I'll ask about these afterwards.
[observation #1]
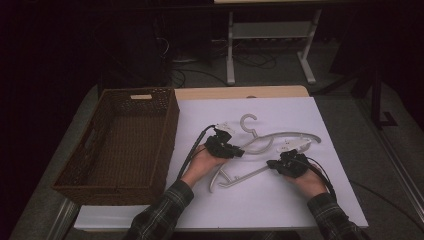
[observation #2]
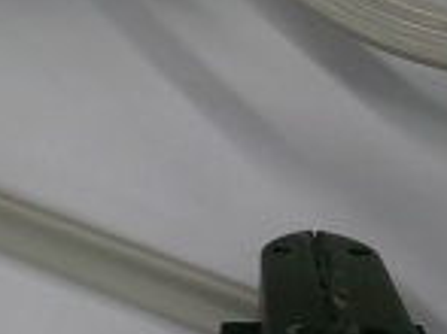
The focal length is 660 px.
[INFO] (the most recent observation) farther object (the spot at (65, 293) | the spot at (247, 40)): the spot at (247, 40)
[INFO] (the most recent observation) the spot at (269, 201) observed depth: 13.6 cm
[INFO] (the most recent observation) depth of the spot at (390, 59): 15.2 cm
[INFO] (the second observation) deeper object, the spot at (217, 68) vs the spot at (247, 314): the spot at (217, 68)
